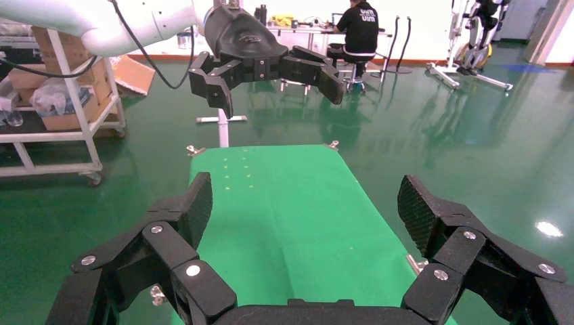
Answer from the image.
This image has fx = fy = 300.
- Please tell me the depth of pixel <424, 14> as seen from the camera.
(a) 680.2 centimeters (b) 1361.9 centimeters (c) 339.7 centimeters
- c
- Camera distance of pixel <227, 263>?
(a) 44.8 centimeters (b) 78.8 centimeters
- b
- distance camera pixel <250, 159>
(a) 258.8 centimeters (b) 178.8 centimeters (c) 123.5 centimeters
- c
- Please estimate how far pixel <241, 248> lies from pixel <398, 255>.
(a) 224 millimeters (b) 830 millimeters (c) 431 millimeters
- c
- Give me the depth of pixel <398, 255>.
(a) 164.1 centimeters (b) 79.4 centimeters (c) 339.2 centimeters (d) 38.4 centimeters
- b
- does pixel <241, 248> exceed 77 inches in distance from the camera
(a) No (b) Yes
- a
